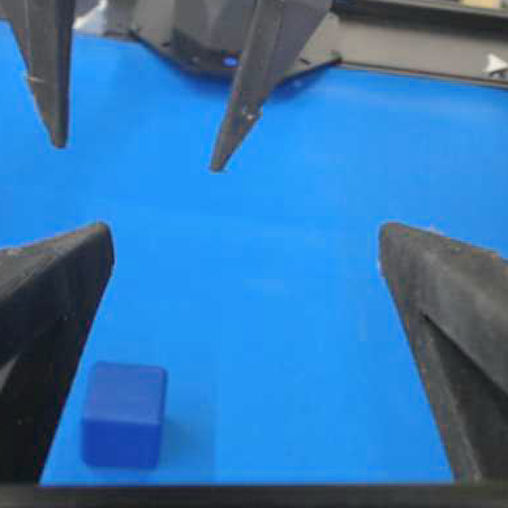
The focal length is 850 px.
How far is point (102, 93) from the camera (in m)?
0.71
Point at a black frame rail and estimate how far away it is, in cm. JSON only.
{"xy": [433, 60], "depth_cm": 82.3}
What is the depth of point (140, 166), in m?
0.64
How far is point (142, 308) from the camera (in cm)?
52.5
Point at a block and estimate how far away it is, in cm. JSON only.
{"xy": [124, 414], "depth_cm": 41.4}
